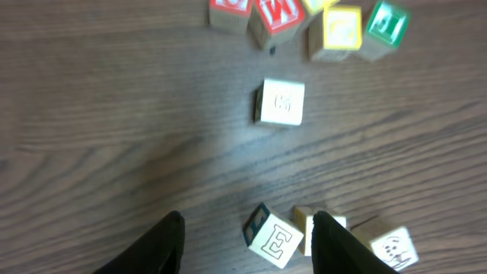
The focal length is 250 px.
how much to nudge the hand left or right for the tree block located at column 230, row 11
9 mm to the left
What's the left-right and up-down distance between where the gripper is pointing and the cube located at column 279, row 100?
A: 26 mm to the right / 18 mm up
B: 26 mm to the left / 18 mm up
A: 26 mm to the right / 18 mm up
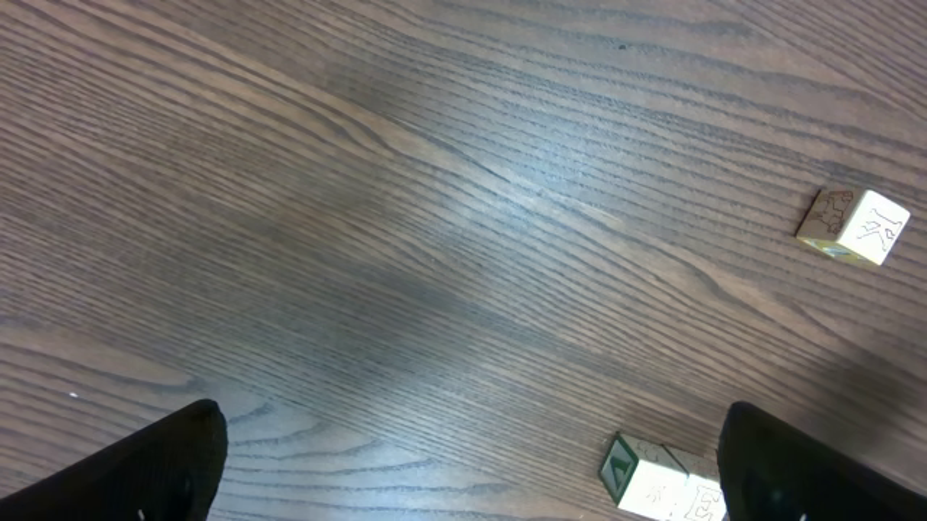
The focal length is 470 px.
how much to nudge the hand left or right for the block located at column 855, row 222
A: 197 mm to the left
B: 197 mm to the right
B: 197 mm to the right
